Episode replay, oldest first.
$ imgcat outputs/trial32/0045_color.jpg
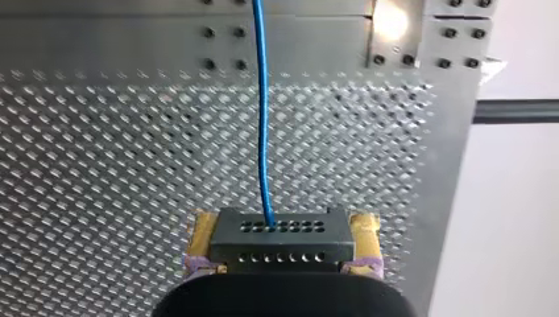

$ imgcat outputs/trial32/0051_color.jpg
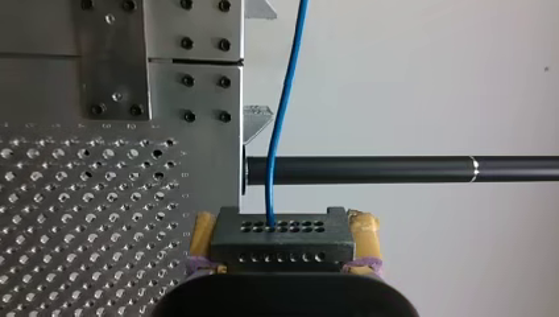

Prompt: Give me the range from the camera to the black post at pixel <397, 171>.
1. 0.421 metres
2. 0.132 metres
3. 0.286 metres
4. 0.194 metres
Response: 1

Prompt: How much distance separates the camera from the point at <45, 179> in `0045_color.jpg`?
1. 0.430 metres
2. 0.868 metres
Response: 1

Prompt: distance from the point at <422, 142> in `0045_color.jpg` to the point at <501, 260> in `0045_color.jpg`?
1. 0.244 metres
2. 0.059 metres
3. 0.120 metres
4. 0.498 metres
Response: 1

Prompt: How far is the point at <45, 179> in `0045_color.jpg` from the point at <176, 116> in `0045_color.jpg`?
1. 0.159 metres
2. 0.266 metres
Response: 1

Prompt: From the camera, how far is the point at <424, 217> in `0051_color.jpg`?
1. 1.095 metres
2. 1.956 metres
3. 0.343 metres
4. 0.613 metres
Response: 1

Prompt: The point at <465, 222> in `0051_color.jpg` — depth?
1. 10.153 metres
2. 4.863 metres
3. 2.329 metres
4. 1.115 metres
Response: 4

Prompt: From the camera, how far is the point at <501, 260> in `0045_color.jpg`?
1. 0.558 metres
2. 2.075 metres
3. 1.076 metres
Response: 1

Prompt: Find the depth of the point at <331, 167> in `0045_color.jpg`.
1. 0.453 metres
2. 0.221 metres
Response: 1

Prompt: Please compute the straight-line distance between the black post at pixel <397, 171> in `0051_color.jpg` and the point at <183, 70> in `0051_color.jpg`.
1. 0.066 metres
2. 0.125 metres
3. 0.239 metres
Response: 3

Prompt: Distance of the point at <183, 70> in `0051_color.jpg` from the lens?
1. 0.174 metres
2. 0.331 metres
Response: 2

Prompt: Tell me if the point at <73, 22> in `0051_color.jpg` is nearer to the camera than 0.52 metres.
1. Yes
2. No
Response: 1

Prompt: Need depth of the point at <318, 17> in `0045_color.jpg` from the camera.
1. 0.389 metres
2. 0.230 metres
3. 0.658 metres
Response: 1

